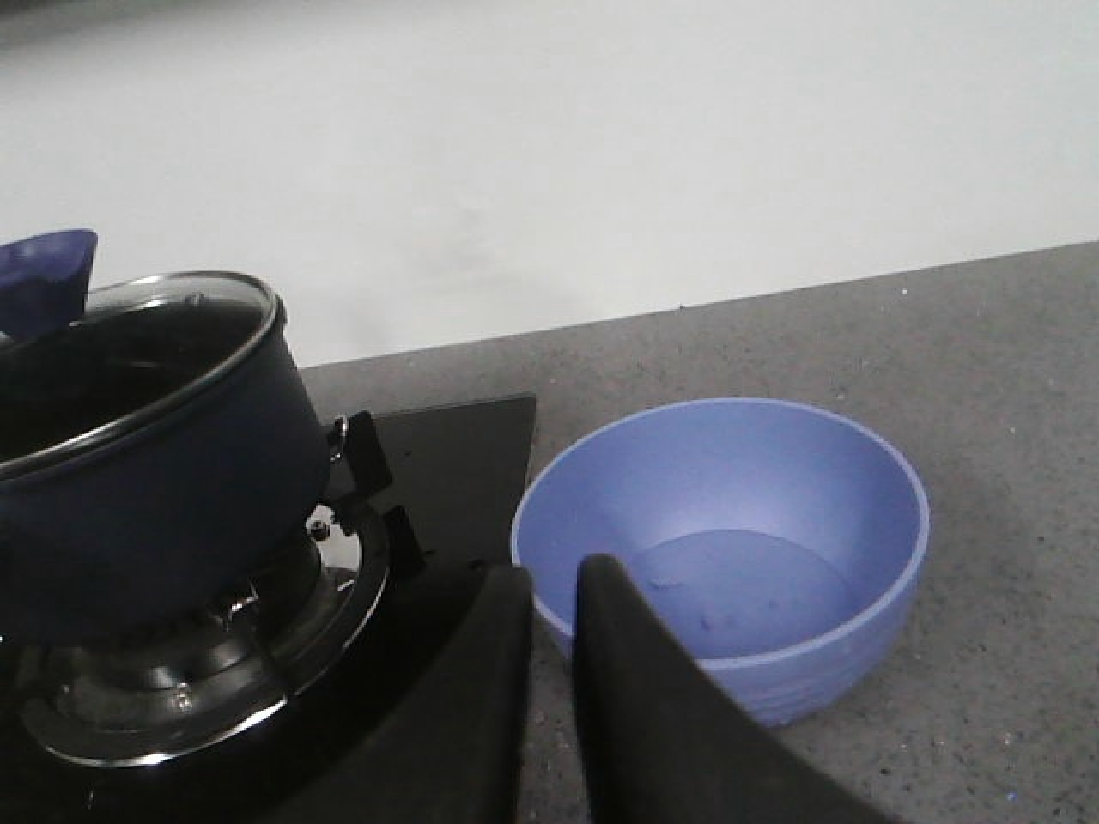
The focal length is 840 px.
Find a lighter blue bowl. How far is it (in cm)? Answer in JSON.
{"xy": [768, 524], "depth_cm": 38.0}
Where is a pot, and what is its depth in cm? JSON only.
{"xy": [165, 447], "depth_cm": 30.3}
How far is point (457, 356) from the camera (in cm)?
62.6
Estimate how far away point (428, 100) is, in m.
0.56
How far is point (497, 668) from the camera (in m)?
0.08
